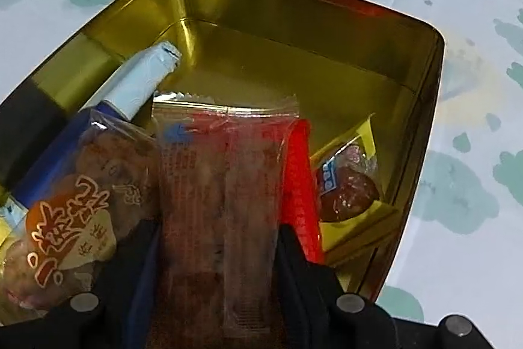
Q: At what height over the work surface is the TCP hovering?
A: Approximately 0.030 m
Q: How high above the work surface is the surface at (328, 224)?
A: Approximately 0.020 m
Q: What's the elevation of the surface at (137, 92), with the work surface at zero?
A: Approximately 0.038 m
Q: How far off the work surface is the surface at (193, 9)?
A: Approximately 0.016 m
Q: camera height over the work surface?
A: Approximately 0.155 m
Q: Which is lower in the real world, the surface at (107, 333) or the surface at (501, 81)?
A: The surface at (501, 81)
